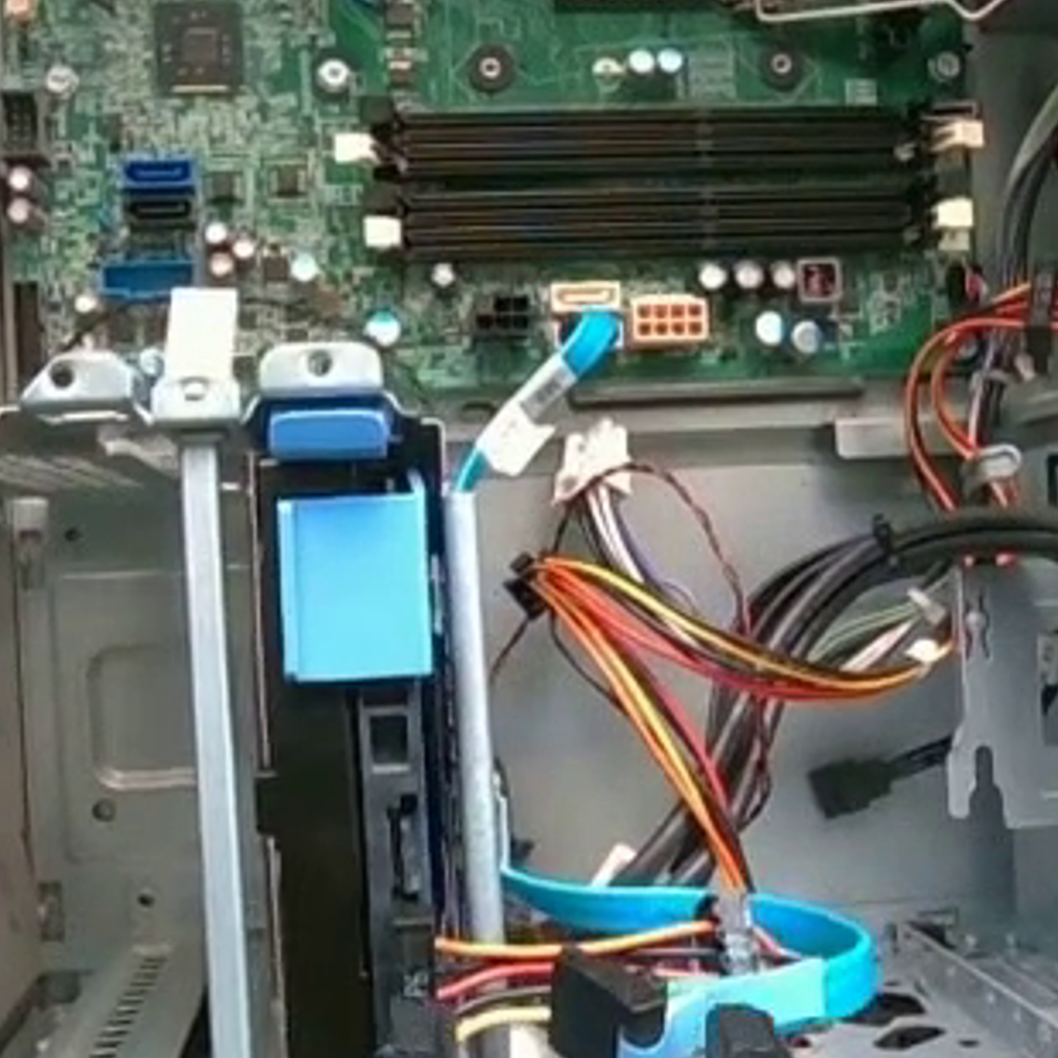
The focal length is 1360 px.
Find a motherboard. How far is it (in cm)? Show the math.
Pixel: (381, 42)
Opposite edges: (1, 51), (963, 51)
Apparent size = 963 - 1 = 962 px
Real size ≈ 24.4 cm
Distance from the camera = focal length * real size / apparent size = 1360 * 24.4 / 962 = 34.5 cm
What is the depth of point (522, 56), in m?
0.341
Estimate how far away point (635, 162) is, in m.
0.339
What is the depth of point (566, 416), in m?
0.351
